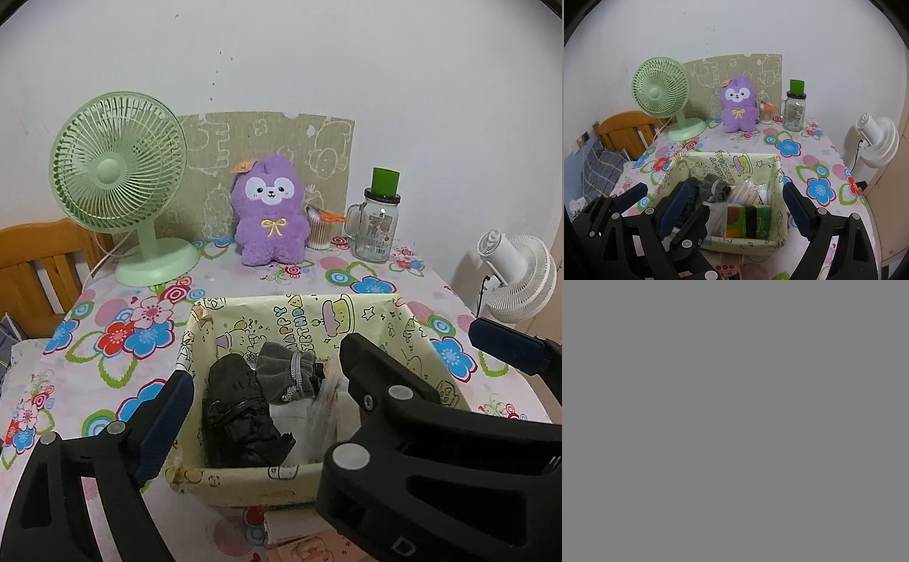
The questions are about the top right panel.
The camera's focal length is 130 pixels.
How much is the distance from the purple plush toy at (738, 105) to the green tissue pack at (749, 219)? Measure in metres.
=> 0.379 m.
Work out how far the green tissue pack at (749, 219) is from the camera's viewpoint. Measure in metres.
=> 0.166 m.
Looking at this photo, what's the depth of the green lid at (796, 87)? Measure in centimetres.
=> 37.2 cm.
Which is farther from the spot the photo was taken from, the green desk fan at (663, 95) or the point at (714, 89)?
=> The point at (714, 89).
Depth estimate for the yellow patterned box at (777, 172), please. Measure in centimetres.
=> 19.4 cm.
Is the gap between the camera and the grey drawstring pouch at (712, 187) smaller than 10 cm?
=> No.
